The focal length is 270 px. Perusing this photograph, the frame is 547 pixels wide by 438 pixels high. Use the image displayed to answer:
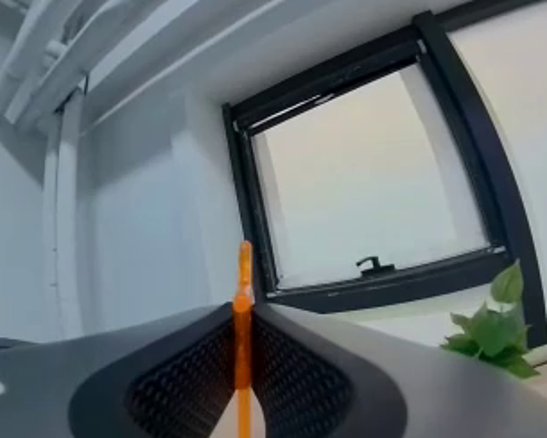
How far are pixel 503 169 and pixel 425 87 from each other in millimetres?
390

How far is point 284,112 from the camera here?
102.3cm

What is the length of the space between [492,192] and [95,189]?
1600mm

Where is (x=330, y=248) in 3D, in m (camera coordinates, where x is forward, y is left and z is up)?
(0.986, -0.208, -0.109)

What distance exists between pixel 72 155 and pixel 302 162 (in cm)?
101.3

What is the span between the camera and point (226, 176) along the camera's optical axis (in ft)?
3.477

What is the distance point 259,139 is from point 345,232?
1.719 ft

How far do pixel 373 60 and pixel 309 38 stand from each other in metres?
0.250

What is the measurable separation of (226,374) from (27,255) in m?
1.623

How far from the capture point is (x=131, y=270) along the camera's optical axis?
3.342 feet

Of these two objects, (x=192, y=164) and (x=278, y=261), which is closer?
(x=192, y=164)

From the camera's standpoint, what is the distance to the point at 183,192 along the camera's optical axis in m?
0.889

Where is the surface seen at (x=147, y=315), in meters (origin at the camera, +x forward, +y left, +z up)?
(0.965, 0.470, -0.377)

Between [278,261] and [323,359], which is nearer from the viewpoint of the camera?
[323,359]

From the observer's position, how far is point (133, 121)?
3.517 ft

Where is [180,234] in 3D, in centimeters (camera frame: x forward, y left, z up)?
(90.3, 31.8, -5.7)

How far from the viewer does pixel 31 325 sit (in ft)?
3.475

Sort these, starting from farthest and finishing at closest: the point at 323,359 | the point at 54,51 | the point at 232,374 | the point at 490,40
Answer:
the point at 54,51, the point at 490,40, the point at 232,374, the point at 323,359

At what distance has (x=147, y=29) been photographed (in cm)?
87.5

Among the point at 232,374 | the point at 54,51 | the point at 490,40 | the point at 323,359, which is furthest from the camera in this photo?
the point at 54,51

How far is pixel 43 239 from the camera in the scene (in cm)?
100.2

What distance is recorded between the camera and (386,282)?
33.73 inches

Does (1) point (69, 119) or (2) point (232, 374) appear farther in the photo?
(1) point (69, 119)
